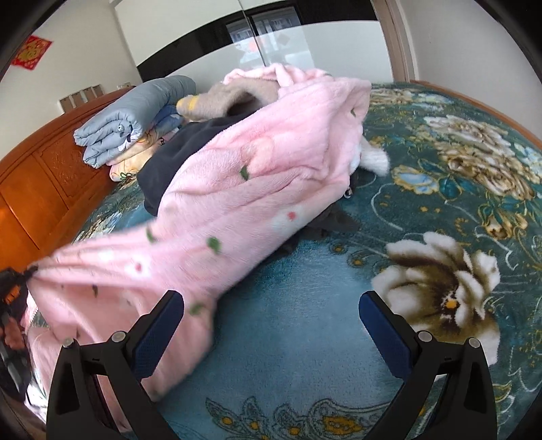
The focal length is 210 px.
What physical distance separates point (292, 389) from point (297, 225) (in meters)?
0.153

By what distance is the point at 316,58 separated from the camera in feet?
3.770

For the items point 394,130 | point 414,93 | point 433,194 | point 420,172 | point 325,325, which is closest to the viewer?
point 325,325

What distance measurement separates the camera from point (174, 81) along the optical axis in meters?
0.868

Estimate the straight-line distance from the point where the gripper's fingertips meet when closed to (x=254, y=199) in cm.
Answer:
8.9

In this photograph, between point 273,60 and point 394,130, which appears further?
point 273,60

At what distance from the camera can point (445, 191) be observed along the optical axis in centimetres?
21.8

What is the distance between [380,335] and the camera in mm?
79

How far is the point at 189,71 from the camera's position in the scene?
1.258 meters

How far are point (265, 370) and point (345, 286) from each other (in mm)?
108

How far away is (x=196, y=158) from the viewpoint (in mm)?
189

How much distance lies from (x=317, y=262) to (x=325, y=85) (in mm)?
204

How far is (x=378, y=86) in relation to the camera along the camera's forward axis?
2.714ft

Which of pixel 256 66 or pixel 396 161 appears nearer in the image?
pixel 396 161

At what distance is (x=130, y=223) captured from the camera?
495 millimetres

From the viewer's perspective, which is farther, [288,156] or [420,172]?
[420,172]

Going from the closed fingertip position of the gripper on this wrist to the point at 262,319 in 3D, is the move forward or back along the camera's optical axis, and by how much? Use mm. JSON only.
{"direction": "forward", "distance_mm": 64}

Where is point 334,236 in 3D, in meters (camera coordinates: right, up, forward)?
(0.076, -0.004, 0.239)

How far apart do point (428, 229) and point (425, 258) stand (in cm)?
4.4

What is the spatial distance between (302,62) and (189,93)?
0.889 meters

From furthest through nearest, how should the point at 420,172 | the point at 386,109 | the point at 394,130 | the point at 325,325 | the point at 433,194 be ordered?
the point at 386,109 → the point at 394,130 → the point at 420,172 → the point at 433,194 → the point at 325,325

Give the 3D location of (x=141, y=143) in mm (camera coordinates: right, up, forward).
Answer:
(-597, 417, 767)

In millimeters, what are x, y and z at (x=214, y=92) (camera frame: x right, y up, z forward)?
(-93, 237, 283)

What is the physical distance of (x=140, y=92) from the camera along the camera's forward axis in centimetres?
66.2

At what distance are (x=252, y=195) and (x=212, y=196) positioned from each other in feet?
0.117

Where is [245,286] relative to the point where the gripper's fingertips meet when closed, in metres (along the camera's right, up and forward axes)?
(-0.029, -0.024, 0.099)

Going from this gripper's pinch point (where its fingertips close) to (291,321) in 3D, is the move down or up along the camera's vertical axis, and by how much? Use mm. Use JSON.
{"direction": "down", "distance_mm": 46}
